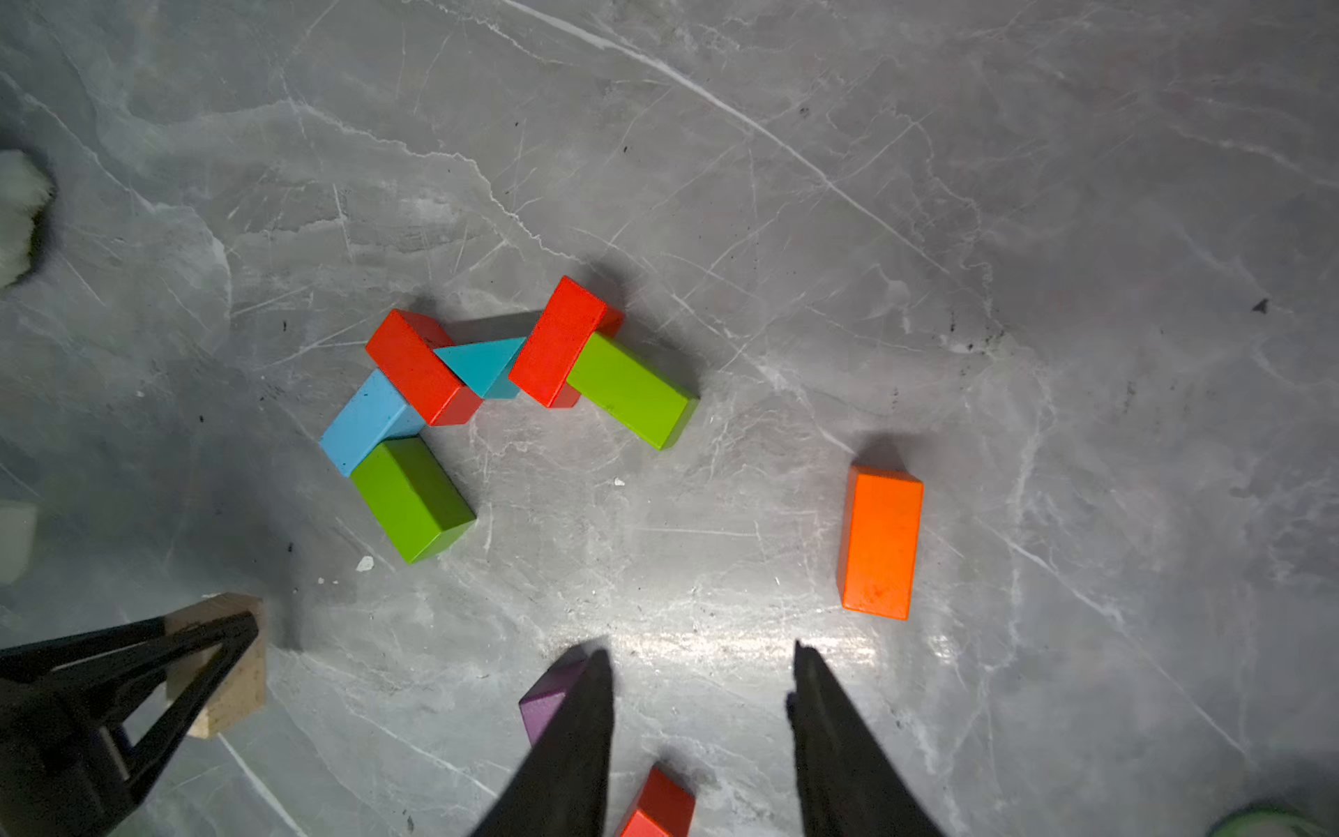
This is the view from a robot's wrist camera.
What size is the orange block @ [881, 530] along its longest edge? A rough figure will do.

Roughly 61 mm

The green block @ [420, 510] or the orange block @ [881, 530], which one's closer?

The orange block

